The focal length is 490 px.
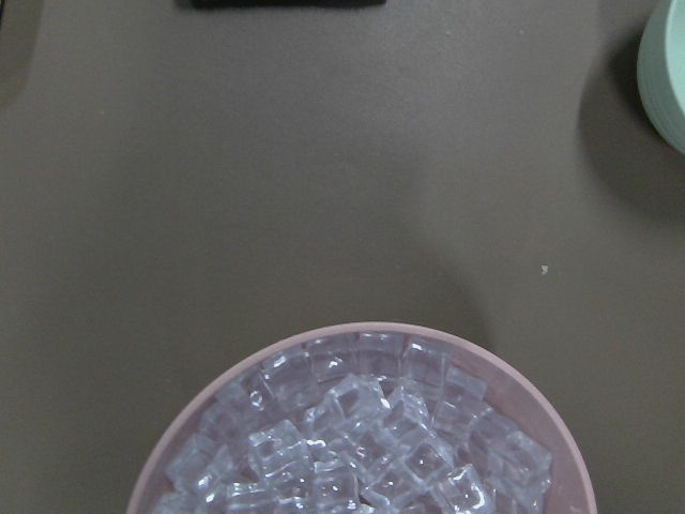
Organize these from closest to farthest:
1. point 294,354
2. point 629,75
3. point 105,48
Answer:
point 294,354 → point 105,48 → point 629,75

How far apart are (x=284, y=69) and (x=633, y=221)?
232 mm

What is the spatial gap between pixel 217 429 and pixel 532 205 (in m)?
0.218

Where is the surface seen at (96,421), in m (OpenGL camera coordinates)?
(-0.139, -0.093, -0.278)

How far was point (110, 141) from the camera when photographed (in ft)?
0.898

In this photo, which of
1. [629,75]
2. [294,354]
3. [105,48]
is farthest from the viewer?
[629,75]

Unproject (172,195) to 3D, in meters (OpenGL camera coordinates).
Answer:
(-0.096, 0.034, -0.278)

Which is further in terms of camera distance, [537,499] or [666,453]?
[666,453]

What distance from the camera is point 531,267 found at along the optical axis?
0.302 m

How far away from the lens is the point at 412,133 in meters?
0.292

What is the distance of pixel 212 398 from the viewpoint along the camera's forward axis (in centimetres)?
21.5

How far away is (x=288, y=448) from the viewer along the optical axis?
0.774ft

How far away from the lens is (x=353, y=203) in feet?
0.949

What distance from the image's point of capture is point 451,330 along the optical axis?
29.8cm

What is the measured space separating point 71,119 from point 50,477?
0.200 meters

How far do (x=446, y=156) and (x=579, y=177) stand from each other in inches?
3.33

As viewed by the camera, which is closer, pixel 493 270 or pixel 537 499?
pixel 537 499

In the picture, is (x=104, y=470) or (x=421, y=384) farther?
(x=104, y=470)

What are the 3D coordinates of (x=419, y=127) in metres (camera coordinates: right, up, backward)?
(0.044, 0.075, -0.292)

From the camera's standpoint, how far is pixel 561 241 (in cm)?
30.4

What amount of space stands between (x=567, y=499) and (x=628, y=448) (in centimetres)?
12.5

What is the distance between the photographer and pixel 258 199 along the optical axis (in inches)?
11.16

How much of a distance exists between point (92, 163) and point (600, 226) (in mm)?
301
